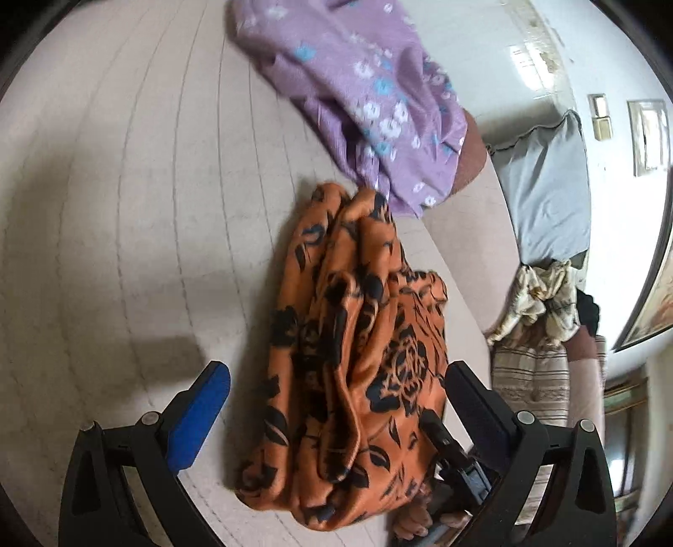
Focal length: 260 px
In the depth comparison of the surface at (515, 363) and the surface at (382, 229), the closer one is the surface at (382, 229).
In the depth comparison of the surface at (438, 191) and the surface at (159, 323), the closer one is the surface at (159, 323).
The surface at (144, 161) appears at a camera distance of 10.6 centimetres.
Looking through the camera, the surface at (184, 358) is about 11.1 centimetres away.
The z-distance from the camera to the surface at (253, 500) is 9.3 centimetres.
